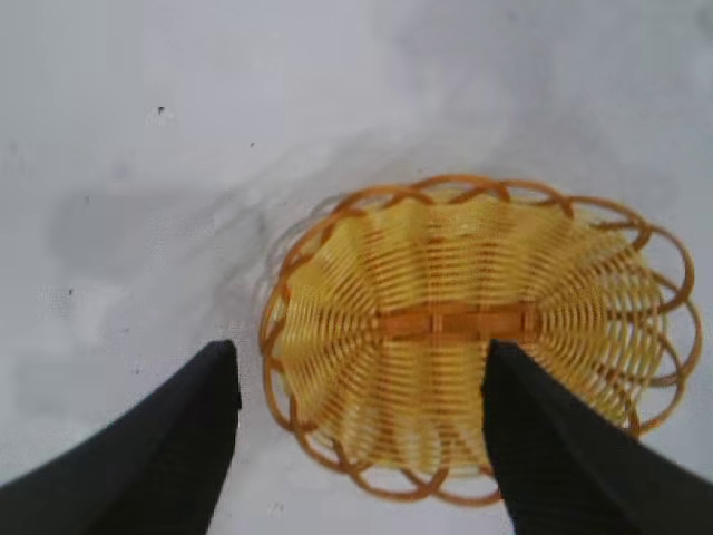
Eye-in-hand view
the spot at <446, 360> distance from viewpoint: 24 cm
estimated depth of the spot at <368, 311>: 24 cm
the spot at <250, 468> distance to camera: 25 cm
